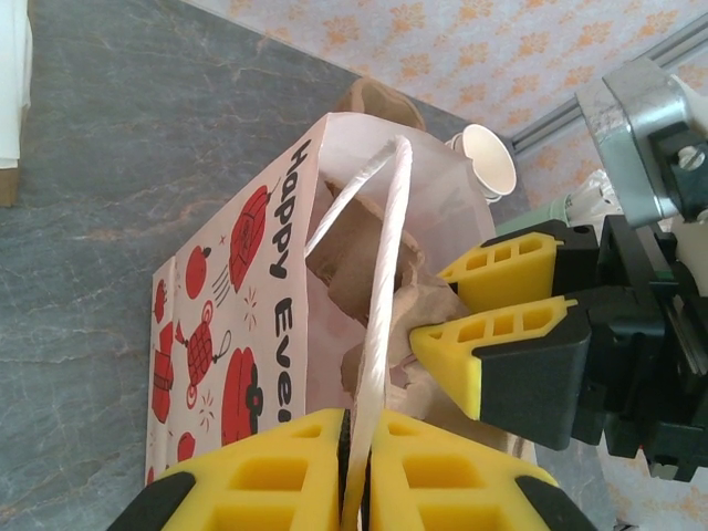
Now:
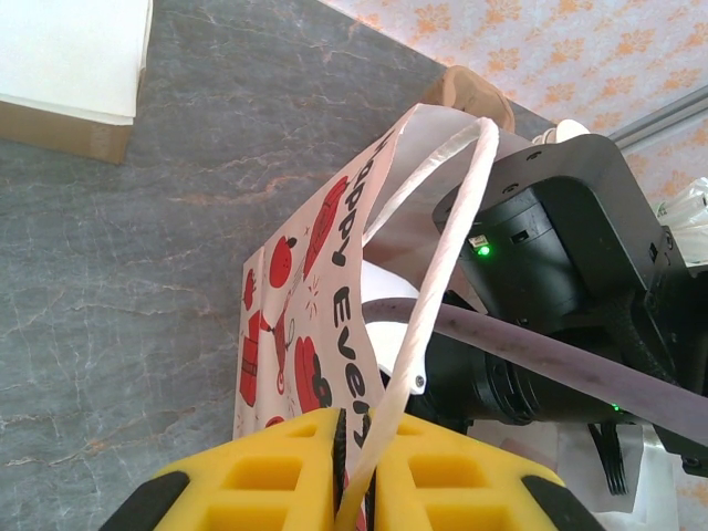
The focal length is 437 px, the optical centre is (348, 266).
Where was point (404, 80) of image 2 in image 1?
[318, 92]
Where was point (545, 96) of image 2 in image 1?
[460, 97]
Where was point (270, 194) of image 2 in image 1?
[185, 221]
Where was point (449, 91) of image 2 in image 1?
[358, 104]
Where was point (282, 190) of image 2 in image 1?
[198, 216]
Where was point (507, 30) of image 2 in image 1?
[414, 37]
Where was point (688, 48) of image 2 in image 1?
[580, 48]
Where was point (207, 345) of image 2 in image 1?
[128, 386]
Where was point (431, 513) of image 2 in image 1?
on the gripper
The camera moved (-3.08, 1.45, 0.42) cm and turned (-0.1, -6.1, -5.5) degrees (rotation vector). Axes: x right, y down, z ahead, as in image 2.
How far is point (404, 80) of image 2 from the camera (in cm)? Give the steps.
Same point in image 1: (318, 92)
Lens distortion: small
With the camera's turn undone = (318, 92) rotated by (0.1, 6.1, 5.5) degrees = (381, 91)
Disparity in x = 381 − 404 = -23 px
Pixels from centre = 381 − 348 = 33 px
Depth = (focal length × move right − pixels from centre × move ahead) / disparity = (437 × (-3.08) − 33 × 0.42) / (-23) = (-1345.96 − 13.86) / (-23) = -1359.82 / (-23) = 59.1 cm
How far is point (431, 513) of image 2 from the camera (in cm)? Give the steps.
Same point in image 1: it moves with the camera, so can't triangulate
Estimated depth ≈ 5.5 cm
